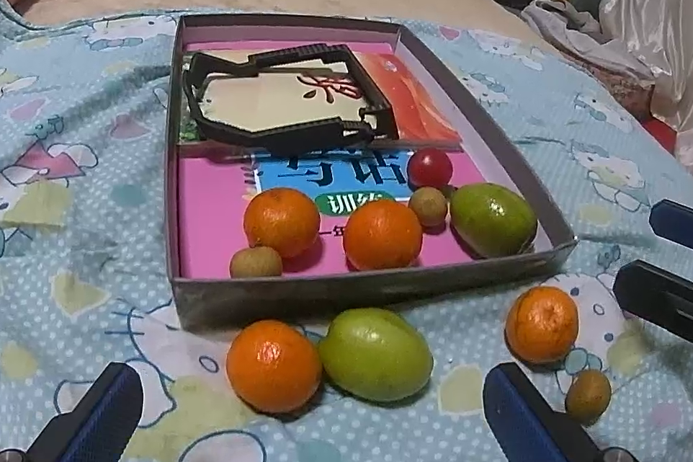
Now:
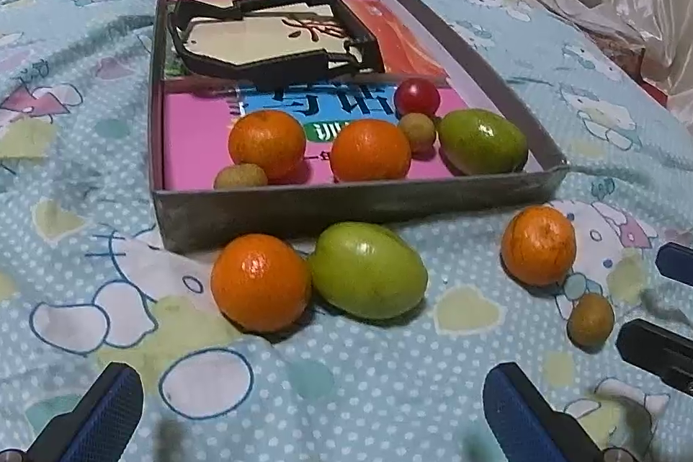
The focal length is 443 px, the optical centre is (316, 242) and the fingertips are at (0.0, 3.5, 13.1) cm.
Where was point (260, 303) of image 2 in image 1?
[274, 389]
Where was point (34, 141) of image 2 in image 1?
[51, 207]
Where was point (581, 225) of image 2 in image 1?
[585, 300]
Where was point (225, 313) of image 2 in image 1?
[240, 395]
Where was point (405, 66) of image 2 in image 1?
[419, 131]
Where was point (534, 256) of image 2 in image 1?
[537, 338]
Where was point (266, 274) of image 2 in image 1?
[280, 366]
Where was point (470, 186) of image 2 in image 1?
[478, 268]
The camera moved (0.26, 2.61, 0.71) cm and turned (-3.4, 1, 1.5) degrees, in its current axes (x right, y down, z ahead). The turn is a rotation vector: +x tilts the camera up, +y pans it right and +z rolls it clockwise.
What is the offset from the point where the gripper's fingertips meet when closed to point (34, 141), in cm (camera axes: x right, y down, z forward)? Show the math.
Same point in image 1: (51, 207)
Lens distortion: too large to triangulate
Depth by eye ~ 19.9 cm
Right of the camera ~ -15.2 cm
Down from the camera ~ -5.4 cm
Offset = (right, down, depth) - fingertips = (-15.2, -5.4, 19.9) - (0.0, 3.5, 13.1) = (-15.2, -8.9, 6.8) cm
If I closed now, would that point be between the fingertips? no
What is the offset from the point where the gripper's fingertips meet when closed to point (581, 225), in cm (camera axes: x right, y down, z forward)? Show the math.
Same point in image 1: (585, 300)
Lens distortion: too large to triangulate
Depth by eye ~ 22.5 cm
Right of the camera ~ 15.5 cm
Down from the camera ~ -1.0 cm
Offset = (right, down, depth) - fingertips = (15.5, -1.0, 22.5) - (0.0, 3.5, 13.1) = (15.5, -4.5, 9.4) cm
If I closed now, would that point be between the fingertips? no
